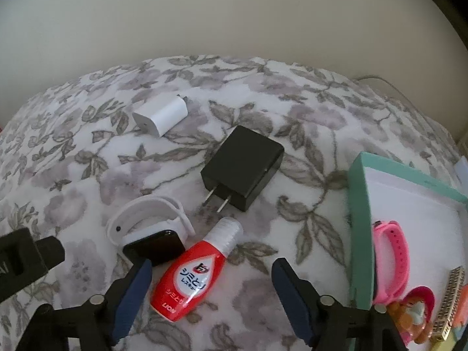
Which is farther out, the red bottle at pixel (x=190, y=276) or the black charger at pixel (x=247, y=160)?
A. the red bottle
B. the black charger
B.
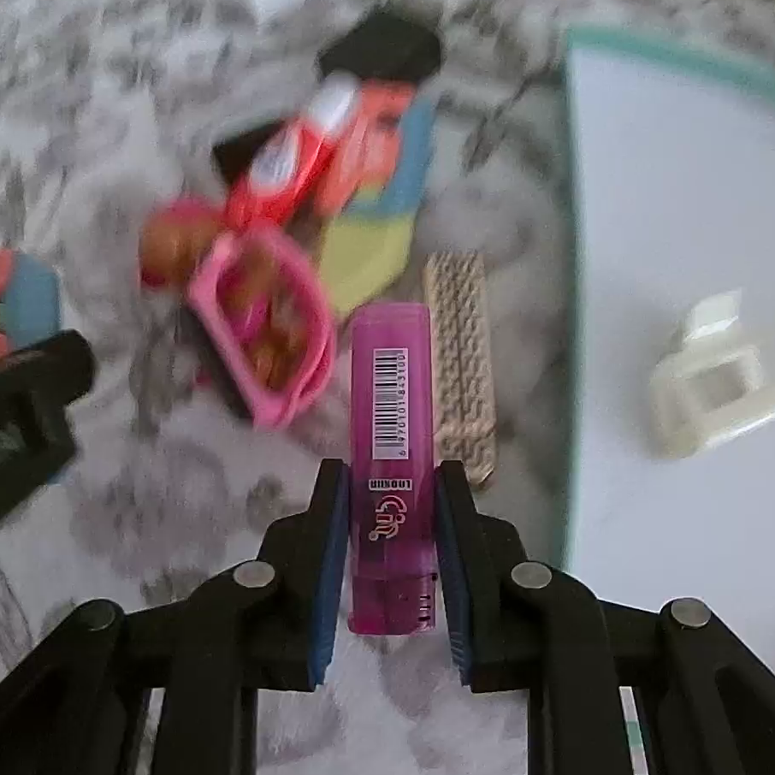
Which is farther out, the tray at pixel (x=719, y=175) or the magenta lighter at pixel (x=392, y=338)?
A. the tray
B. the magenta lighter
A.
